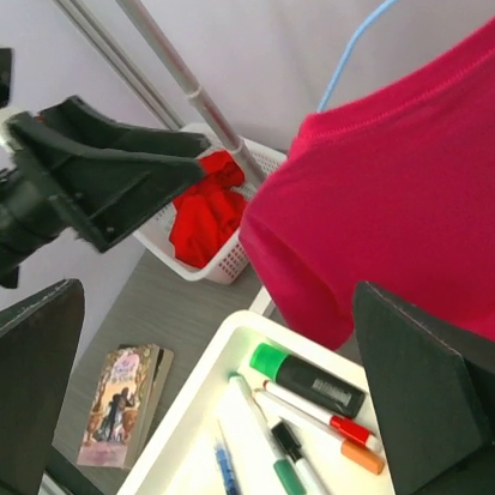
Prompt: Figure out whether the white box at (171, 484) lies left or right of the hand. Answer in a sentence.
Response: With respect to the fingers, the white box at (171, 484) is located on the left.

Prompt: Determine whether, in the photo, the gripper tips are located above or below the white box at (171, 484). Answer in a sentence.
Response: The gripper tips appear above the white box at (171, 484) in the photo.

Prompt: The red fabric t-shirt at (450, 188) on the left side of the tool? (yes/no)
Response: No

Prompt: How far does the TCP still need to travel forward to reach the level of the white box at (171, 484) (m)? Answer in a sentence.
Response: Moving straight along its axis, the tool tip reaches the level of the white box at (171, 484) after 0.012m.

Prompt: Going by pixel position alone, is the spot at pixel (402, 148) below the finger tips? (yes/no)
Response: No.

